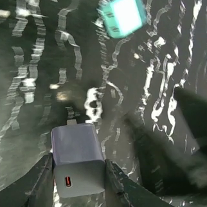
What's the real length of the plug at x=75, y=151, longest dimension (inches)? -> About 1.7 in, I think.
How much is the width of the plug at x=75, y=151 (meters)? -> That'd be about 0.026 m.
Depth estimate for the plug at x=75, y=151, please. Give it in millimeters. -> Close to 139 mm.
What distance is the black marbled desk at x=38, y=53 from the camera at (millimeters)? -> I'd estimate 269 mm.
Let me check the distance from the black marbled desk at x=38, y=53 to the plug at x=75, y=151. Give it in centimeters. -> It comes to 16.7 cm.
